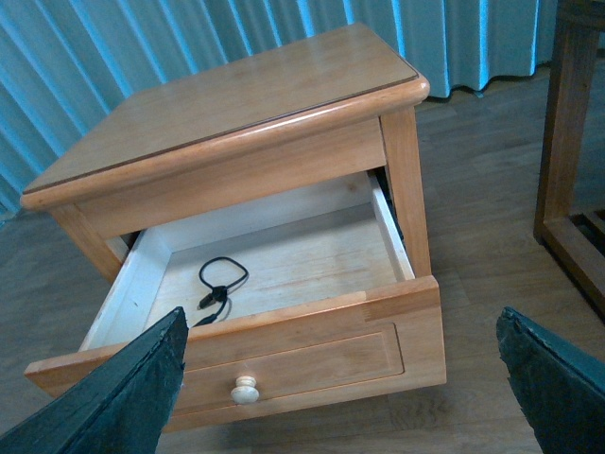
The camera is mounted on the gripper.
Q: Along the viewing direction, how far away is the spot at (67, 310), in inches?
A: Roughly 42.7 in.
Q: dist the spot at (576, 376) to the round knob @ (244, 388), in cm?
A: Somewhere around 30.2 cm.
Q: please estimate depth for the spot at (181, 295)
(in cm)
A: The camera is 52.5 cm from the spot at (181, 295).
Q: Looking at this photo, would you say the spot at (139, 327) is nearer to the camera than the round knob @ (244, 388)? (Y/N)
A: N
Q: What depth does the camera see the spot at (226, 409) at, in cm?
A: Looks like 38.1 cm.
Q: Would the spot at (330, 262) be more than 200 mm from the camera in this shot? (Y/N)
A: Y
